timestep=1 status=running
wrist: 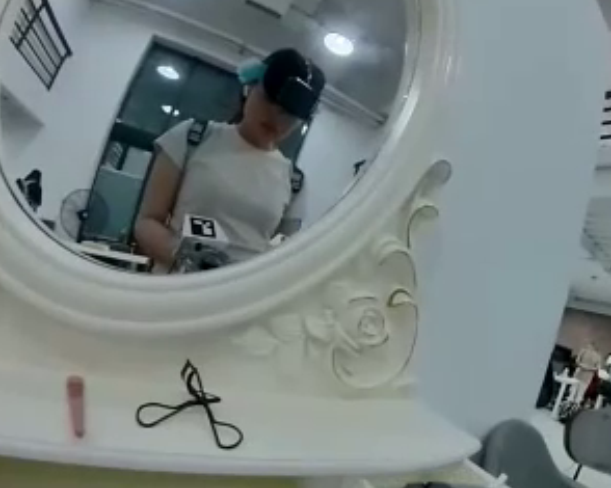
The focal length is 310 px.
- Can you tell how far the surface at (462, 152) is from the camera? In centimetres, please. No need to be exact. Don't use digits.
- Forty-three centimetres.
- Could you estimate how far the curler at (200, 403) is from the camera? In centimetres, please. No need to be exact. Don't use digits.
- Twenty-five centimetres.
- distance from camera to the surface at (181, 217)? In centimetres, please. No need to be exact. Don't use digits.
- Thirty-three centimetres.
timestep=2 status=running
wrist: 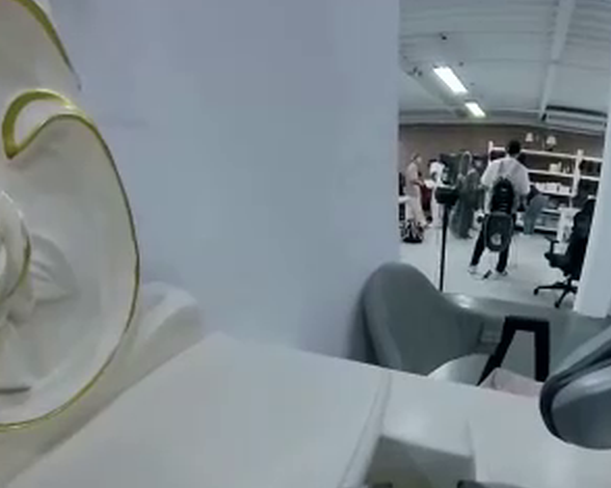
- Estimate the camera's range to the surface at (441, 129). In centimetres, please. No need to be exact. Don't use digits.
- Three hundred eighty-nine centimetres.
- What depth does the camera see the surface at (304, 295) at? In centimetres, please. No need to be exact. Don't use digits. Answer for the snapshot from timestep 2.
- Thirty-six centimetres.
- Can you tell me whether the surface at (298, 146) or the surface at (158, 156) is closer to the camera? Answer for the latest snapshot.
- The surface at (158, 156).
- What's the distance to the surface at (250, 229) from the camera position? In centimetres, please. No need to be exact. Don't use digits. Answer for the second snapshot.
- Twenty-nine centimetres.
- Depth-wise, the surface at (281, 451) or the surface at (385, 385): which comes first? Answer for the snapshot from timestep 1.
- The surface at (281, 451).
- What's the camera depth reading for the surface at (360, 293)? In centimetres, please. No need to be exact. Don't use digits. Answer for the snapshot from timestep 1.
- Thirty-five centimetres.
